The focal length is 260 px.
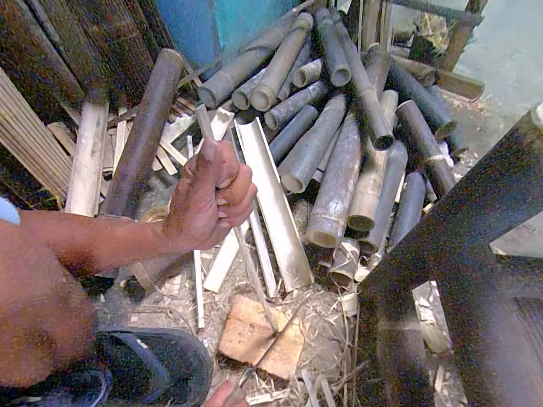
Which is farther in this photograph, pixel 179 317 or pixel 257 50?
pixel 257 50

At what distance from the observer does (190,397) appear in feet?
1.654

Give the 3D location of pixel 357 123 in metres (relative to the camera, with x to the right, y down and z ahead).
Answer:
(0.244, -0.228, 0.735)

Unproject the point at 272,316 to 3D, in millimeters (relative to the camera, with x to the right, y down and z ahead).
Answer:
(3, 236, 547)

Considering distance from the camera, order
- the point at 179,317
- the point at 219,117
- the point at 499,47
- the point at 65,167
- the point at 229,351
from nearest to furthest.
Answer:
1. the point at 229,351
2. the point at 179,317
3. the point at 65,167
4. the point at 219,117
5. the point at 499,47

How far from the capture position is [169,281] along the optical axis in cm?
60.9

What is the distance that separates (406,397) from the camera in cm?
47.0

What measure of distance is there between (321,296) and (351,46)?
1.092m

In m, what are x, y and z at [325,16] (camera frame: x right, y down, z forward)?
(0.208, -0.714, 0.990)

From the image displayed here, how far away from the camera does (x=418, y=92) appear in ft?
3.192

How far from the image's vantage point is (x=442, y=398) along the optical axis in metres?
0.513

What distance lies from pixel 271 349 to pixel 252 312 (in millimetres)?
81

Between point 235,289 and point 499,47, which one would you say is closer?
point 235,289

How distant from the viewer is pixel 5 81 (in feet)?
1.704

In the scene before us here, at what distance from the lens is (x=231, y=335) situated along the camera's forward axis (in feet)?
1.753

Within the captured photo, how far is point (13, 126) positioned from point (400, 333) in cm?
88.7

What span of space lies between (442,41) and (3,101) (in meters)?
1.375

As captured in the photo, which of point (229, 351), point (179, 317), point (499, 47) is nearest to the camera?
point (229, 351)

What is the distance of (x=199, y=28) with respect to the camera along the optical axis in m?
0.548

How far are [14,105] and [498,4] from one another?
55.42 inches

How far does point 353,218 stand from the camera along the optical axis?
0.613 m

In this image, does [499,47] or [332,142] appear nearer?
[332,142]

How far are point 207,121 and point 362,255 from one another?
0.617m
